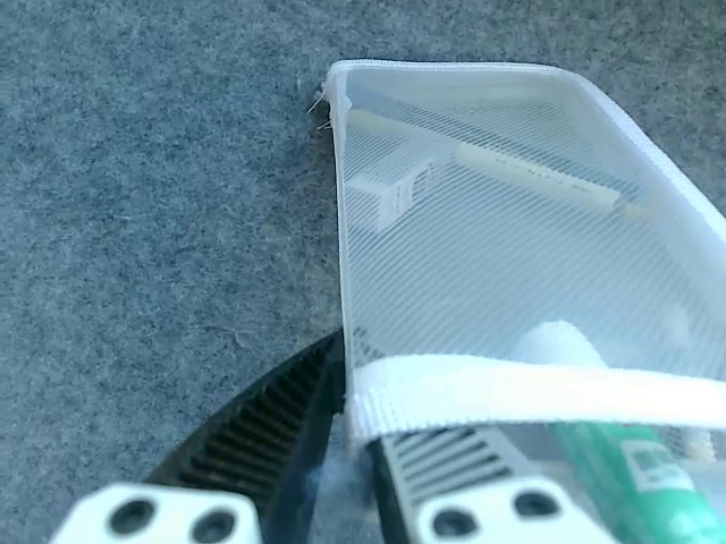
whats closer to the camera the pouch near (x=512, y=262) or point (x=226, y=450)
Point (x=226, y=450), I think.

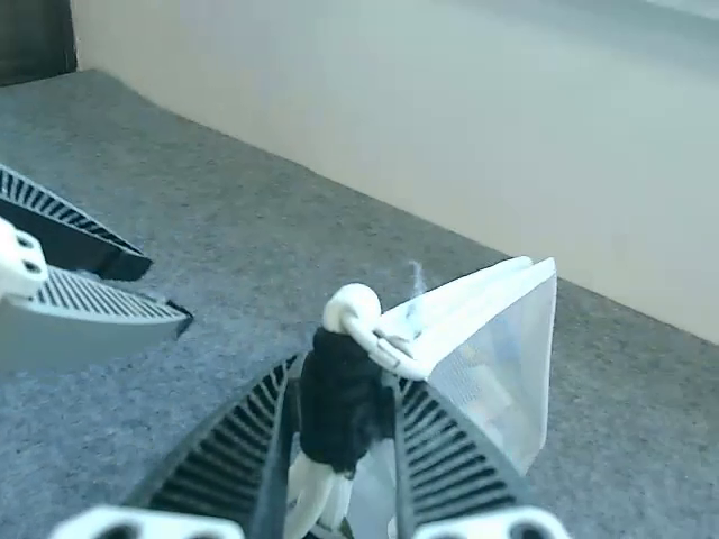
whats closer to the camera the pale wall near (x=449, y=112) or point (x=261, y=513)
Point (x=261, y=513), I think.

